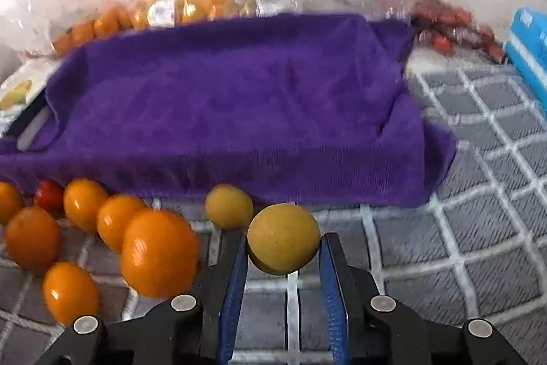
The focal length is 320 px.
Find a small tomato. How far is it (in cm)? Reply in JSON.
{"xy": [48, 196], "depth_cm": 18.0}
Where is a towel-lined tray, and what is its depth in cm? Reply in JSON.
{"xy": [225, 96], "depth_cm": 26.3}
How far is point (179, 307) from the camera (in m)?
0.072
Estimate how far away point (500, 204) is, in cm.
15.7
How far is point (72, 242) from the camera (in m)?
0.171
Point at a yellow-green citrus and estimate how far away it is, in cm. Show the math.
Location: (283, 237)
Edges: (276, 204), (291, 272)
Size in pixels = √((291 - 276)² + (272 - 204)²) = 70 px
Physical size ≈ 2.5 cm
Distance = focal length × physical size / size in pixels = 320 × 2.5 / 70 = 11.4 cm
